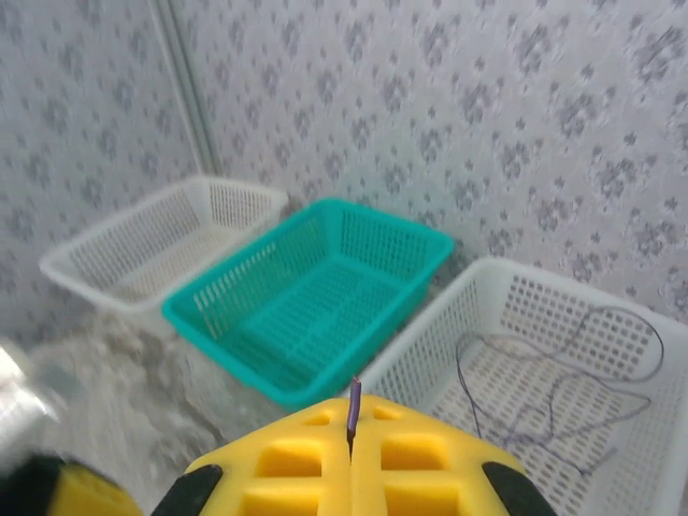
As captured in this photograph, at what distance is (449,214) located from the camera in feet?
2.073

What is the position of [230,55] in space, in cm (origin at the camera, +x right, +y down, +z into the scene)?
(-19.5, -34.4, 70.6)

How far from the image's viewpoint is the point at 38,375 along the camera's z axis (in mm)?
210

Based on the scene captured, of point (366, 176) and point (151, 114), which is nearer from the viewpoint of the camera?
point (366, 176)

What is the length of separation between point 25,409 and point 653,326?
56.3cm

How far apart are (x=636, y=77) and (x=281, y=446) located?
0.510 m

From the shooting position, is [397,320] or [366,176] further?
[366,176]

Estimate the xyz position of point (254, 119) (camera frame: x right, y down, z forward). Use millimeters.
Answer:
(-165, -251, 759)

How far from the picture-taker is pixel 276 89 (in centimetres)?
69.1

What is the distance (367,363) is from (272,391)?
14.0 cm

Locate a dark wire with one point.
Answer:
[354,389]

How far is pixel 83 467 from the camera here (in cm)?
27.0

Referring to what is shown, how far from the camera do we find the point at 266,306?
2.201 feet

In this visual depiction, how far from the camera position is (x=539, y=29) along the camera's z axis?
0.443m

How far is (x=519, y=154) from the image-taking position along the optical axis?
0.525 meters

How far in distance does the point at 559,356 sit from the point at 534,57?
0.365m

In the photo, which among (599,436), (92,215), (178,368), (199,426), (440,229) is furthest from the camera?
(92,215)

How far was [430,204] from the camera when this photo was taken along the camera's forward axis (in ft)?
2.103
